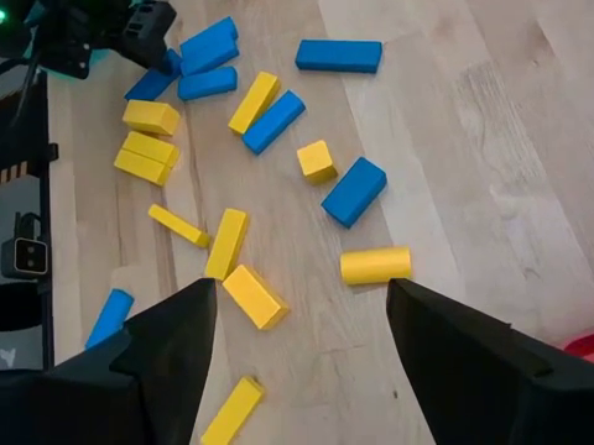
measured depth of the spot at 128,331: 7.0 centimetres
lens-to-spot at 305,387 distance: 37.2 centimetres
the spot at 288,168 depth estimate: 43.2 centimetres
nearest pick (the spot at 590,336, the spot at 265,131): the spot at 590,336
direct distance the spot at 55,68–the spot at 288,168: 26.2 centimetres
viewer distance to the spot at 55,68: 39.2 centimetres
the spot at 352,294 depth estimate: 38.1 centimetres
